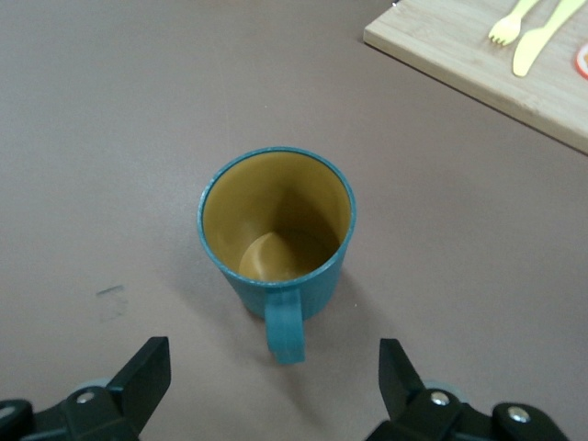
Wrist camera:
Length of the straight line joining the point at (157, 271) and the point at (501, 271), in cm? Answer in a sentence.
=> Taking depth into account, the point at (157, 271) and the point at (501, 271) are 26.1 cm apart.
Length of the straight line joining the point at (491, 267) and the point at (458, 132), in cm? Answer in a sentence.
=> Taking depth into account, the point at (491, 267) and the point at (458, 132) are 13.6 cm apart.
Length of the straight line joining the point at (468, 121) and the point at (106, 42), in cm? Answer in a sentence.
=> Taking depth into account, the point at (468, 121) and the point at (106, 42) are 41.3 cm apart.
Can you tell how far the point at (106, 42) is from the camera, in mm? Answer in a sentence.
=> In camera coordinates, the point at (106, 42) has a depth of 416 mm.
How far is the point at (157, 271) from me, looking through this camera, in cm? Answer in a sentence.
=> The camera is separated from the point at (157, 271) by 27.4 cm.
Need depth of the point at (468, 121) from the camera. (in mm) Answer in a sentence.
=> Looking through the camera, the point at (468, 121) is about 339 mm away.
